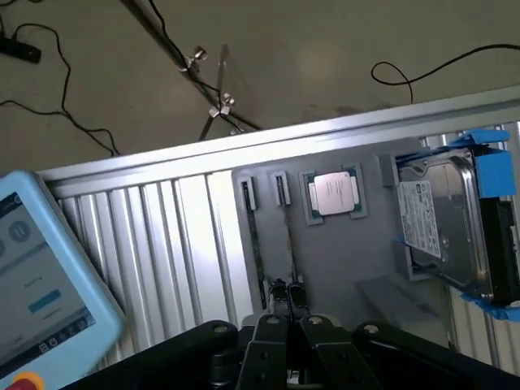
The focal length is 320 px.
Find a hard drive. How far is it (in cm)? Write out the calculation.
Pixel: (456, 231)
Edge pixels: (449, 149), (464, 292)
Span in the image = √((464 - 449)² + (292 - 149)²) = 144 px
Physical span ≈ 10.0 cm
Depth = focal length · physical span / span in the image = 320 · 10.0 / 144 = 22.2 cm
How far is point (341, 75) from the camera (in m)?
1.180
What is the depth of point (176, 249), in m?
0.366
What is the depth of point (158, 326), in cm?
37.0
